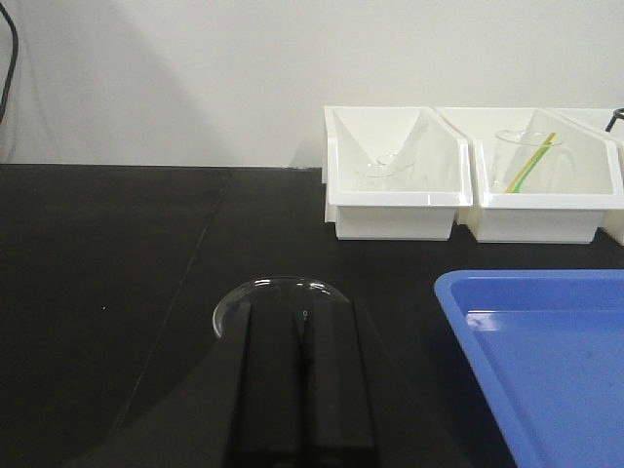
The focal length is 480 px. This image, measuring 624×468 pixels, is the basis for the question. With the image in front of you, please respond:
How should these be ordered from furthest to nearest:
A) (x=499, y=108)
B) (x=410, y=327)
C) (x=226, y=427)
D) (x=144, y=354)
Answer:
(x=499, y=108) → (x=410, y=327) → (x=144, y=354) → (x=226, y=427)

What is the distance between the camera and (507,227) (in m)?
0.53

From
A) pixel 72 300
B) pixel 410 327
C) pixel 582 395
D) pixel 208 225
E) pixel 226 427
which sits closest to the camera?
pixel 226 427

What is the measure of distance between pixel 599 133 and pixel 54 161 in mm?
801

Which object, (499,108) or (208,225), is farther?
(499,108)

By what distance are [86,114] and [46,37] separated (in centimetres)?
12.4

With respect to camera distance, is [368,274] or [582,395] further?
[368,274]

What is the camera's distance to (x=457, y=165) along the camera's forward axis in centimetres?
52.4

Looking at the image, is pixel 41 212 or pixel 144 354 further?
pixel 41 212

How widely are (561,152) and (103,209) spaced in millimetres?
583

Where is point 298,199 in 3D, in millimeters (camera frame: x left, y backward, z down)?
(-2, -663, -20)

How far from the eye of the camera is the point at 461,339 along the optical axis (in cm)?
34.0

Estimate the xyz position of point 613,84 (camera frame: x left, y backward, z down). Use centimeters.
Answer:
(-48.1, -72.7, -19.7)

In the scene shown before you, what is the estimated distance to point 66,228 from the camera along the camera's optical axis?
1.912 feet

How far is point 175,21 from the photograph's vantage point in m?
0.71

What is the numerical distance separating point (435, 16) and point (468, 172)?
0.30 m

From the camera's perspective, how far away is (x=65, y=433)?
0.31 m

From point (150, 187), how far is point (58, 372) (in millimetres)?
386

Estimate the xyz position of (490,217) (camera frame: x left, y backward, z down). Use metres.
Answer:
(-0.211, -0.523, 0.004)

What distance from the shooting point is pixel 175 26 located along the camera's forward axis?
719 mm

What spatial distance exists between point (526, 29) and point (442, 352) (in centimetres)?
54.7

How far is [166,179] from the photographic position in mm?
736

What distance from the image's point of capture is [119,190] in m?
0.70
